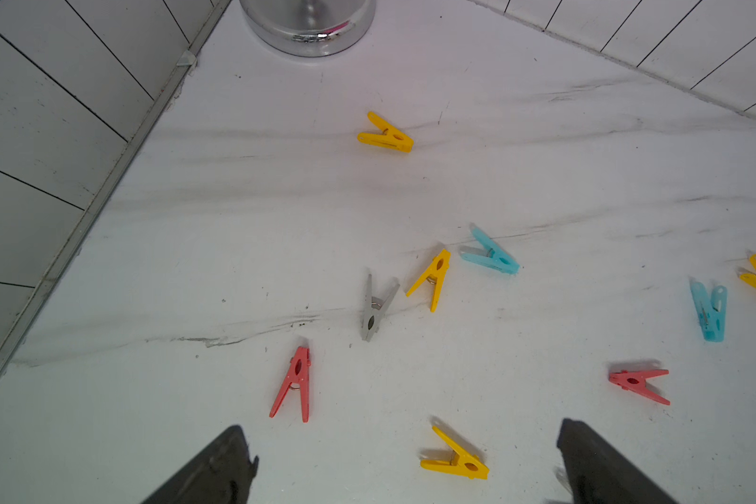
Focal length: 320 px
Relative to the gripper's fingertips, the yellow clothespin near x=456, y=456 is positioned 5cm right, 18cm down and 11cm forward.
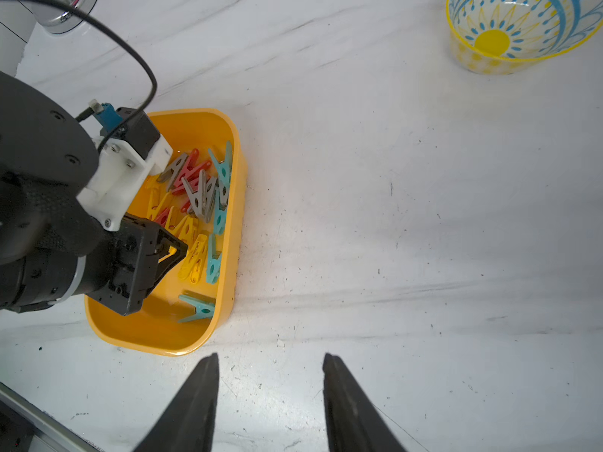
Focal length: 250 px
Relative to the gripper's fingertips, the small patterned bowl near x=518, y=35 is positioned 27cm right, 14cm up and 27cm forward.
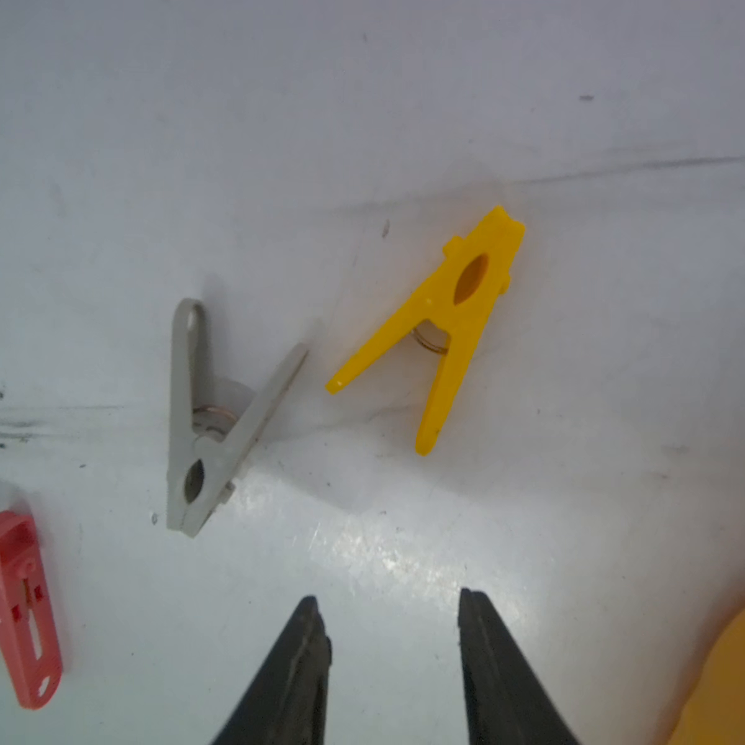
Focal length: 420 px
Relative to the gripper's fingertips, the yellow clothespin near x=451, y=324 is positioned 2cm right, 5cm up and 3cm forward.
